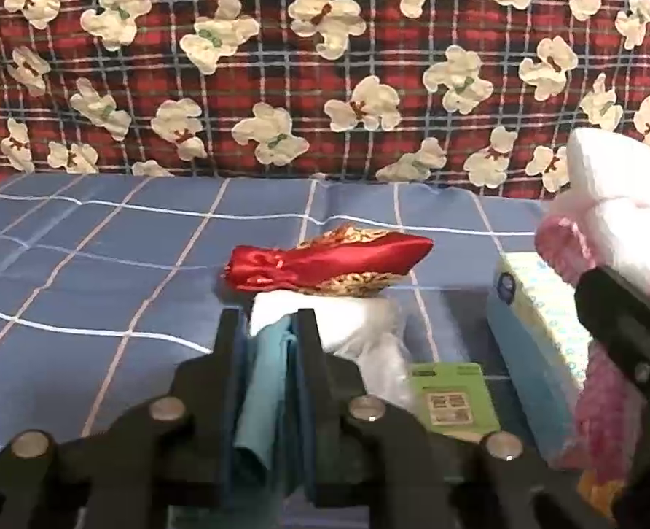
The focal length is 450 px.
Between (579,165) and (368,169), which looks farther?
(368,169)

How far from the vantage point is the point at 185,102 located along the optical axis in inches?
16.20

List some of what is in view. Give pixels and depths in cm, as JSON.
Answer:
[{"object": "folded teal cloth", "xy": [259, 412], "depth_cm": 9.0}]

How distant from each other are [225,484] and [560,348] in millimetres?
174

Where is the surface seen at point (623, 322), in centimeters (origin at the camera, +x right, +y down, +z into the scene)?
(7.6, 1.7, 9.5)

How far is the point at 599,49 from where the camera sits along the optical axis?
0.391 meters

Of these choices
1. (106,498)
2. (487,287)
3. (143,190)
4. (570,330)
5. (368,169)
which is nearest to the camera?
(106,498)

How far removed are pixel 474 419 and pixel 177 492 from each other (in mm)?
150

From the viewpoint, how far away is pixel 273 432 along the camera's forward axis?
0.089 meters

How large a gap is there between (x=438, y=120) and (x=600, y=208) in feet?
1.139

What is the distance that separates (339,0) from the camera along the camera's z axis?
357 mm

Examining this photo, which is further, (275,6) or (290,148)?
(290,148)

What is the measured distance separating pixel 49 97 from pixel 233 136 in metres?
0.230

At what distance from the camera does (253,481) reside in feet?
0.274

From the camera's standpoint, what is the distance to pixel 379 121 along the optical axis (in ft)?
1.416

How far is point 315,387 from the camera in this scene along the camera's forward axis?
3.55 inches

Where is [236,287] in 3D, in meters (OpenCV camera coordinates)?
(-0.050, 0.014, 0.252)

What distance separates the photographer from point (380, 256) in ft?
0.806
